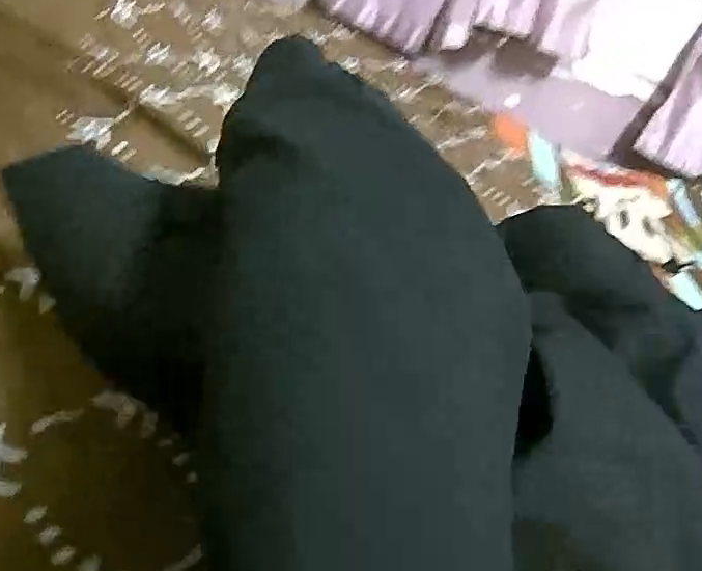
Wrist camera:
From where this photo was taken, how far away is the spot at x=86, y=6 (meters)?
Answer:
0.588
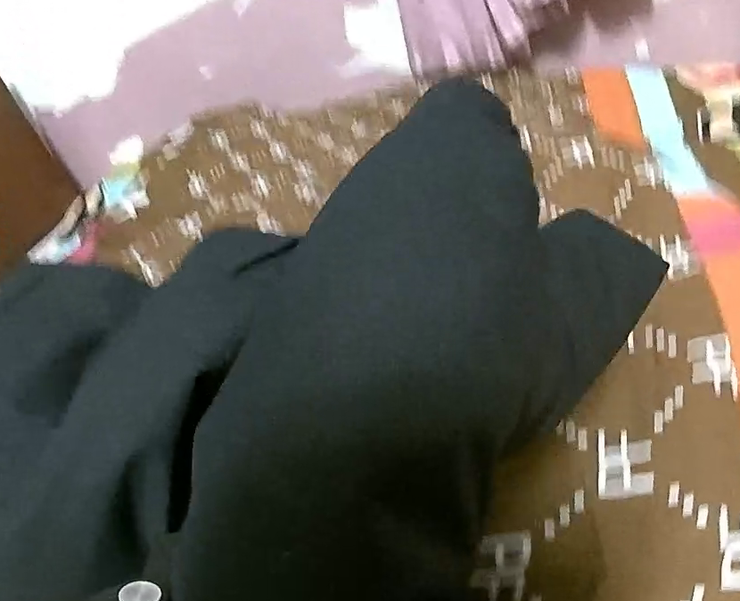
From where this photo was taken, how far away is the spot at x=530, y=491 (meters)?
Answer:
0.219
